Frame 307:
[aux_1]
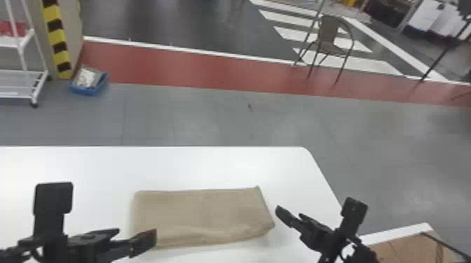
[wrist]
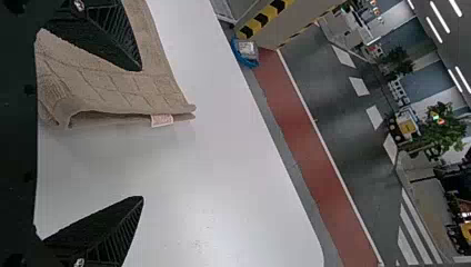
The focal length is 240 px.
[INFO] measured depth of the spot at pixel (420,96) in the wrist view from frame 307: 38.2 ft.
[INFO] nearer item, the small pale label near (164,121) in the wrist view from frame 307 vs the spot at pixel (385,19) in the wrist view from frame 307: The small pale label near (164,121) in the wrist view from frame 307.
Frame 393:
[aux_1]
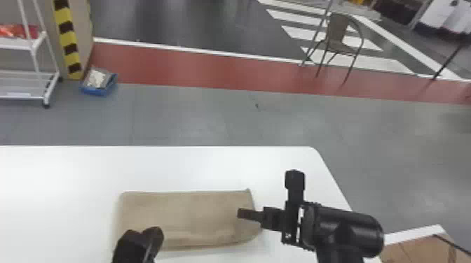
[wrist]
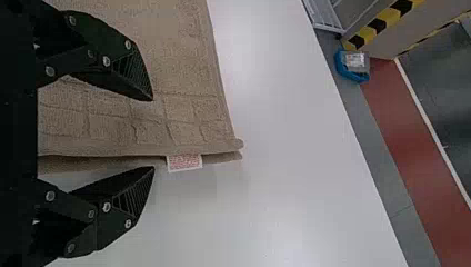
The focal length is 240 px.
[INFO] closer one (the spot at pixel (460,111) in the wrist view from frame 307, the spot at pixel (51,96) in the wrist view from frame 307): The spot at pixel (51,96) in the wrist view from frame 307.
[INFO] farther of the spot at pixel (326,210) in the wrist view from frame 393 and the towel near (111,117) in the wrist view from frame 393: The spot at pixel (326,210) in the wrist view from frame 393.
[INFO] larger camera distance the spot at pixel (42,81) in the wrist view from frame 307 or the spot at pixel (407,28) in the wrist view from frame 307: The spot at pixel (407,28) in the wrist view from frame 307.
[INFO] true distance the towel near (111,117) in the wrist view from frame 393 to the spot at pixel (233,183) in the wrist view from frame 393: 0.4 ft.
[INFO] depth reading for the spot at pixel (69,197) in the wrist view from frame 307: 0.7 ft.
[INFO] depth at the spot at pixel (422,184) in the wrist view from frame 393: 6.4 ft.
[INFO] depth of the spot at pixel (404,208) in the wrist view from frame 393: 5.6 ft.
